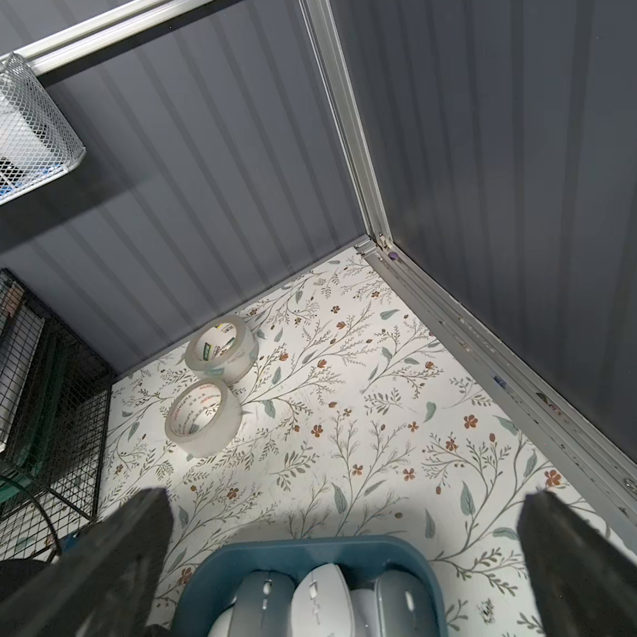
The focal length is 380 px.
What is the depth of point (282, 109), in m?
0.64
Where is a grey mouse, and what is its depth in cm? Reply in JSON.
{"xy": [403, 598], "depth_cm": 31.7}
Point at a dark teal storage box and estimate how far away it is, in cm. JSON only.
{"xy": [373, 554], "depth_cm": 34.5}
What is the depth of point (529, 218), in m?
0.37
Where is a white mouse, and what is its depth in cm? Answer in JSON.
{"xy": [321, 610], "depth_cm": 31.9}
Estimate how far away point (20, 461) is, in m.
0.46
